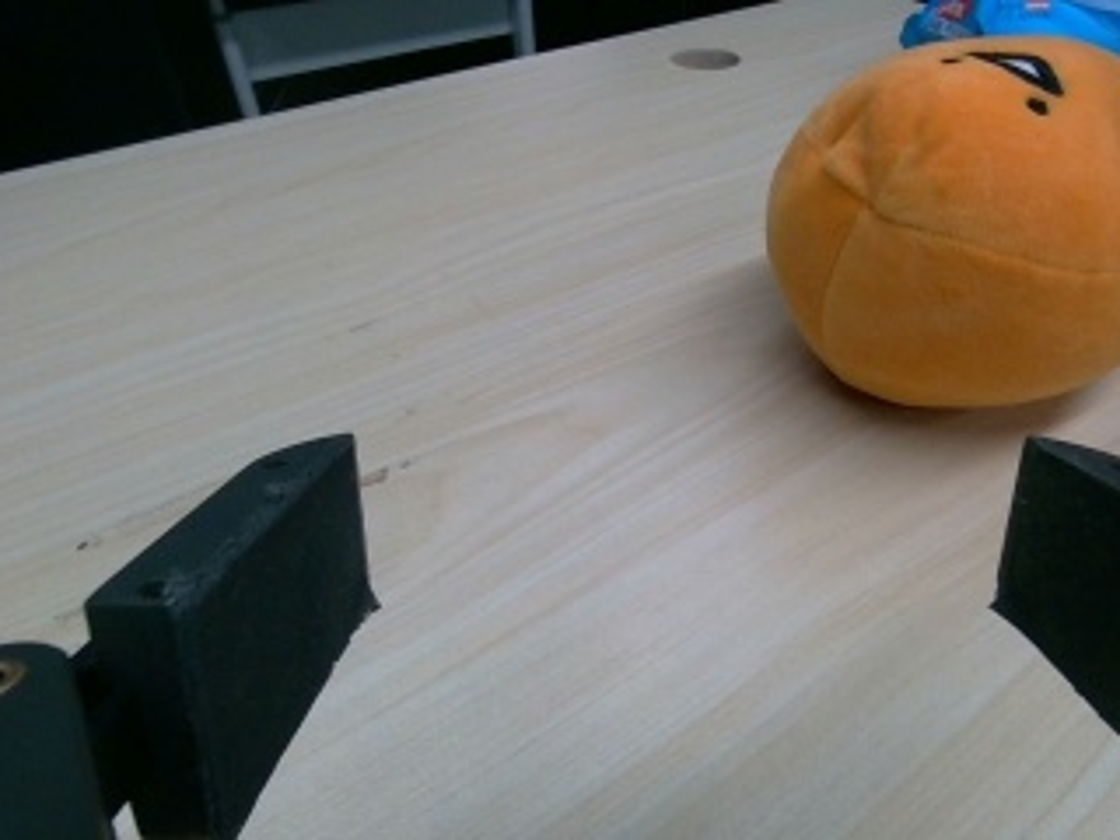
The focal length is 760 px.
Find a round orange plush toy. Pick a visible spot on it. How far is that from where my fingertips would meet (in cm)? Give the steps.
Where the fingertips would meet: at (680, 470), depth ≈ 11.4 cm
Round orange plush toy: at (1009, 204), depth ≈ 18.8 cm
Ahead = object depth − fingertip depth = 18.8 − 11.4 = 7.4 cm
Right of the fingertips ≈ 8.8 cm
Down from the fingertips ≈ -6.1 cm
Total distance = √(ahead² + right² + down²) = √(7.4² + 8.8² + (-6.1)²) = 13.0 cm
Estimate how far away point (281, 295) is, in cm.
31.8
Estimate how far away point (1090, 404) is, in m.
0.260
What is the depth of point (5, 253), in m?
0.348
